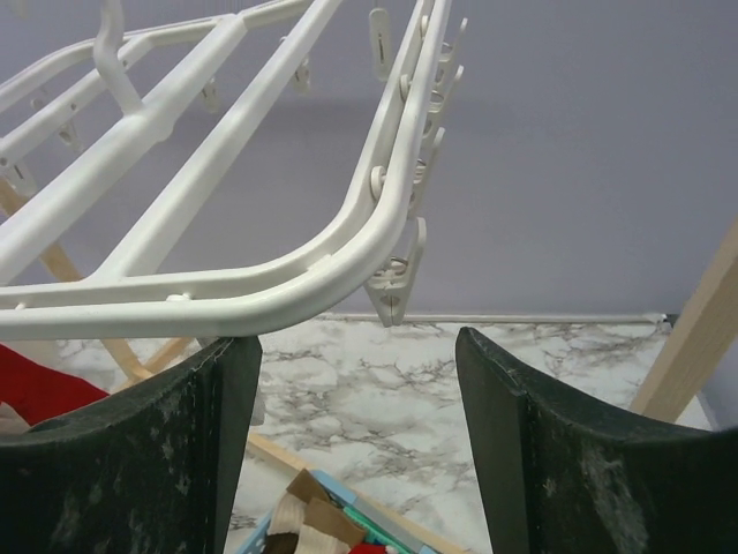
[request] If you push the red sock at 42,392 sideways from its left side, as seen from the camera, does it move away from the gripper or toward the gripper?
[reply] toward the gripper
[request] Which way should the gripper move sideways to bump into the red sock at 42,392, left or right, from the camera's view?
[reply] left
